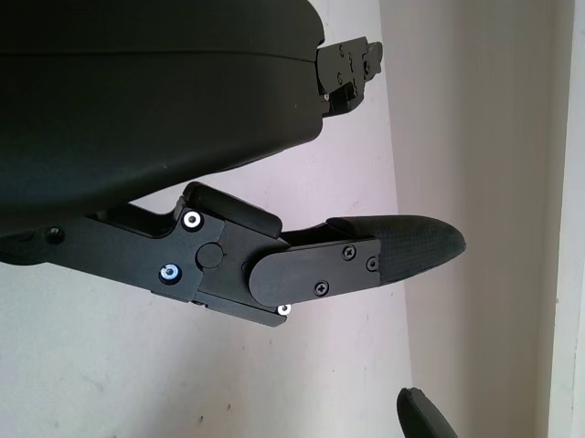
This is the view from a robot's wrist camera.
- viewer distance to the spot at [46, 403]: 12 cm
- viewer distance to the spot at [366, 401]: 30 cm
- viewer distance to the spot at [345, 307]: 28 cm
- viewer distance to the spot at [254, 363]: 20 cm
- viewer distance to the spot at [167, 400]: 16 cm
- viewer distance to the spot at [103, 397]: 14 cm
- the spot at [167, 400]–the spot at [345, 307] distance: 15 cm
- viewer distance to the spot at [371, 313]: 31 cm
